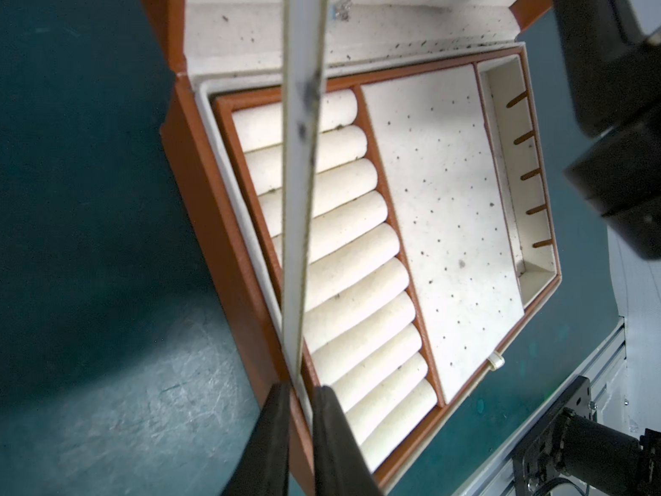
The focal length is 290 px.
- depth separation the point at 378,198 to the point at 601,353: 14 inches
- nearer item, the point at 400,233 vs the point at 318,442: the point at 318,442
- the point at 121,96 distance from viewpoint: 5 inches
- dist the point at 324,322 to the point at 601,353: 23 inches
